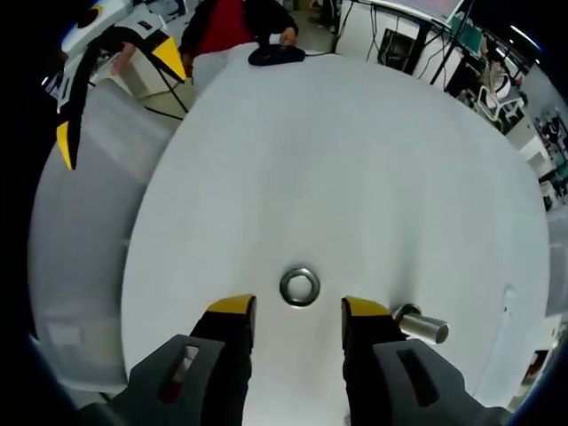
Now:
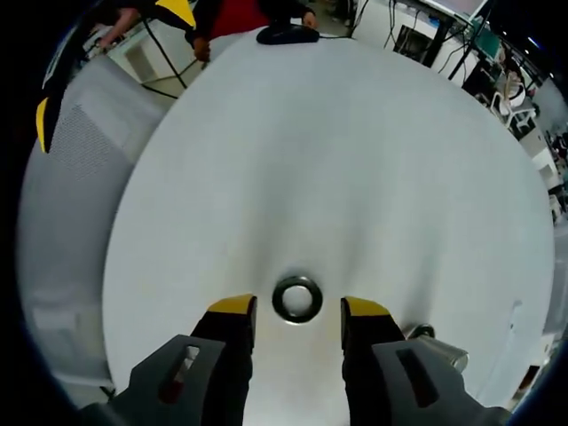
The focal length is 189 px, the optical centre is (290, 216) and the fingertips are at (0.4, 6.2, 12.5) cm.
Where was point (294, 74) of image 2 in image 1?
[285, 93]
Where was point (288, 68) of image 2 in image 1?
[280, 88]
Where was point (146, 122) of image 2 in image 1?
[154, 143]
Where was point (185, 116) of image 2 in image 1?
[191, 136]
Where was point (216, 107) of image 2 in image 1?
[219, 129]
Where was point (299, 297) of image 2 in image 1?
[301, 284]
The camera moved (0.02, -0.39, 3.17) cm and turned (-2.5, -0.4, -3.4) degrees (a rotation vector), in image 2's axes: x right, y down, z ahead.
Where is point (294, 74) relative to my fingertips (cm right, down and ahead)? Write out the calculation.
In image 1: (285, 93)
Lens distortion: too large to triangulate
Depth ~ 18.9 cm
Right of the camera ~ 0.4 cm
Down from the camera ~ -18.1 cm
From the fingertips = (right, down, depth) - fingertips = (0.4, -18.1, 18.9) - (0.4, 6.2, 12.5) = (0.0, -24.3, 6.4) cm
Is that point where the fingertips would close? no
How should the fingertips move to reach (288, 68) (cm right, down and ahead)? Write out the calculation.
In image 1: (280, 88)
Lens distortion: too large to triangulate
Depth ~ 19.4 cm
Right of the camera ~ -0.3 cm
Down from the camera ~ -19.7 cm
From the fingertips = (right, down, depth) - fingertips = (-0.3, -19.7, 19.4) - (0.4, 6.2, 12.5) = (-0.7, -25.9, 6.9) cm
Is that point where the fingertips would close? no
